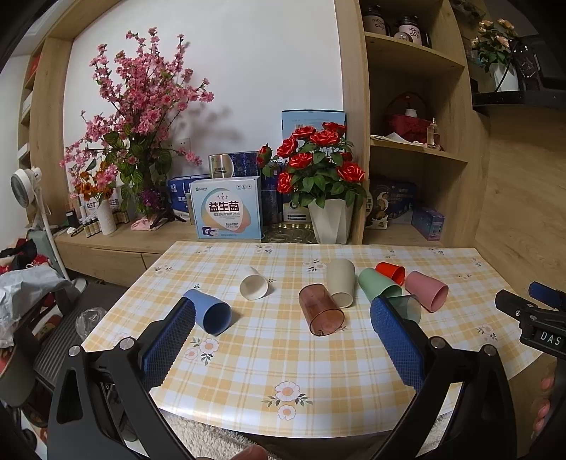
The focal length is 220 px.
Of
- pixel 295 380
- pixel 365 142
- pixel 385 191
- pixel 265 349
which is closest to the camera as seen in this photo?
pixel 295 380

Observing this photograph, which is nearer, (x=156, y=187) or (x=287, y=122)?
(x=287, y=122)

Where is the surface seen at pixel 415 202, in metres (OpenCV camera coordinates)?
(0.650, -0.159, 0.903)

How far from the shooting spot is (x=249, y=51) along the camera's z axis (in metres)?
0.770

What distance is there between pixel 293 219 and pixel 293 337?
67.2 cm

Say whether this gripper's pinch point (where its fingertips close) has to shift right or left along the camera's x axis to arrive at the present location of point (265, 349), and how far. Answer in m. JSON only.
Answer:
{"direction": "left", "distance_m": 0.029}

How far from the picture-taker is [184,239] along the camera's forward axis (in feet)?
2.880

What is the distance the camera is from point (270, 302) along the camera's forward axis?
1.591ft

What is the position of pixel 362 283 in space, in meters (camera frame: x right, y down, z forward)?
(0.193, 0.115, 0.488)

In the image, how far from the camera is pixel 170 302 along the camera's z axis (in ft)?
1.549

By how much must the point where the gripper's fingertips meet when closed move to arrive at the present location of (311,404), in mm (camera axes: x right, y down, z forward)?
(45, 222, 124)

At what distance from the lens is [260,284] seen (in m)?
0.509

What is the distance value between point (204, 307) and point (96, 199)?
997mm

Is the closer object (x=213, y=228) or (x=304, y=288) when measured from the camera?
(x=304, y=288)

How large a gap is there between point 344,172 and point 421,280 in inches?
13.83

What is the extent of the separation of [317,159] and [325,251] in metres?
0.296

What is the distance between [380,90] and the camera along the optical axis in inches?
29.55

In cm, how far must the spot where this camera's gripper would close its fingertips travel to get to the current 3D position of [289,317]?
33.7

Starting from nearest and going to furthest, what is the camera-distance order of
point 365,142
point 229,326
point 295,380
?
point 295,380
point 229,326
point 365,142

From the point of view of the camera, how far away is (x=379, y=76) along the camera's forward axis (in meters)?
0.725

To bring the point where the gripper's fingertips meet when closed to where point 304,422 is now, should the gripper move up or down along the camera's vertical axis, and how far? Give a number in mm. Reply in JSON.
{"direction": "down", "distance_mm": 236}

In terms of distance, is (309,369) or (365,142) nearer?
(309,369)

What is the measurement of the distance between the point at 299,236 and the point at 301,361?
56.9cm

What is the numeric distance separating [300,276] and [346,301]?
16.7 cm

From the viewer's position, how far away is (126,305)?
0.439 m

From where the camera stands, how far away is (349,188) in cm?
62.2

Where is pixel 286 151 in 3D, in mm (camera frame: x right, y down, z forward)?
(13, -247, 613)
